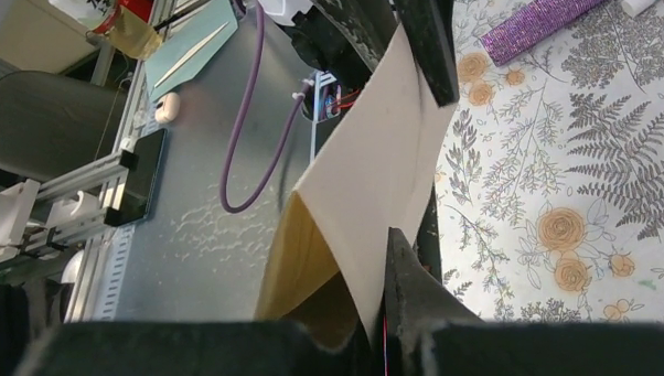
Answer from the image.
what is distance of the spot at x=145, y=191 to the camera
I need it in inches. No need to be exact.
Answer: 31 inches
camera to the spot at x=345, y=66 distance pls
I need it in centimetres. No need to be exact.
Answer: 56 centimetres
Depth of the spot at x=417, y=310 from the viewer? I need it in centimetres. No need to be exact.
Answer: 8 centimetres
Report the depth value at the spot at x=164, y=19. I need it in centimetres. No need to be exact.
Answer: 103 centimetres
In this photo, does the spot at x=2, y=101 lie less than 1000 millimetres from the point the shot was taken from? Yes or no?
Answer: No
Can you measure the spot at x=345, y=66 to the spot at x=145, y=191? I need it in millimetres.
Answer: 407 millimetres
